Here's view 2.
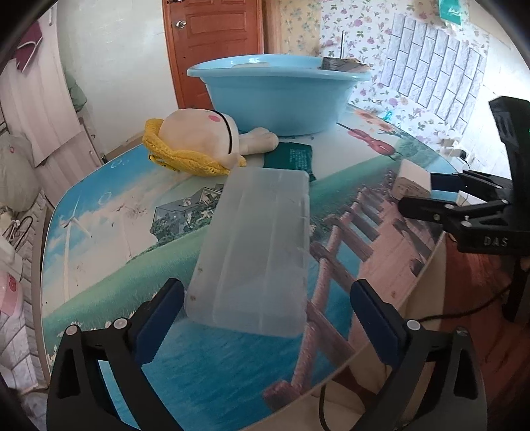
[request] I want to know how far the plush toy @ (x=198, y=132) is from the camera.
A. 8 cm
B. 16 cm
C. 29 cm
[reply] B
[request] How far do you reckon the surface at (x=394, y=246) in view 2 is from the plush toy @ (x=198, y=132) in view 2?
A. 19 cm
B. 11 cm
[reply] A
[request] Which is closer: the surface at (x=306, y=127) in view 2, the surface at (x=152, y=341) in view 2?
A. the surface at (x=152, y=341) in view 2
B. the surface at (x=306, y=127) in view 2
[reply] A
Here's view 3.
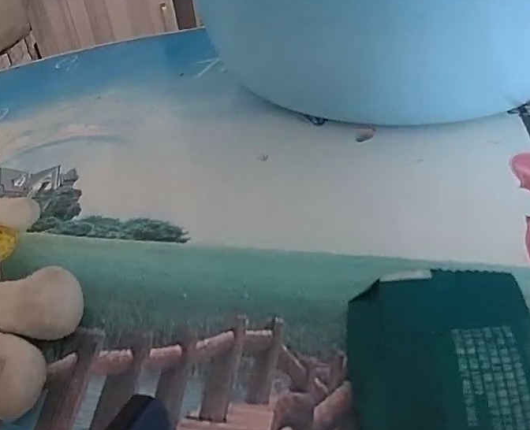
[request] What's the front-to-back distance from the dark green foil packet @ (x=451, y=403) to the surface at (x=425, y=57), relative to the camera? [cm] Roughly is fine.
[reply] 6 cm
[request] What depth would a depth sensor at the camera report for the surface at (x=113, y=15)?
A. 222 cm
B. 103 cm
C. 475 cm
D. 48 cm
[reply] B
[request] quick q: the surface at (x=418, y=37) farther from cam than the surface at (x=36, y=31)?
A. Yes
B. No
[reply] B
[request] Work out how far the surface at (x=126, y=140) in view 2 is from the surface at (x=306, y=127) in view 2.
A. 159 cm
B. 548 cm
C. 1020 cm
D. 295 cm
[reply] A
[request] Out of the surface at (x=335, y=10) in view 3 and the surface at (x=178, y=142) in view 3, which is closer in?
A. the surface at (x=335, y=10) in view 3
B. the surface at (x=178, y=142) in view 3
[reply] A
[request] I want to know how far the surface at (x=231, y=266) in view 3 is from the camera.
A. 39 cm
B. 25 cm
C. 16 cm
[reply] C
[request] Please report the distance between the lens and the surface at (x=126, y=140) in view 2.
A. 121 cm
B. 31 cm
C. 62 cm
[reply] A
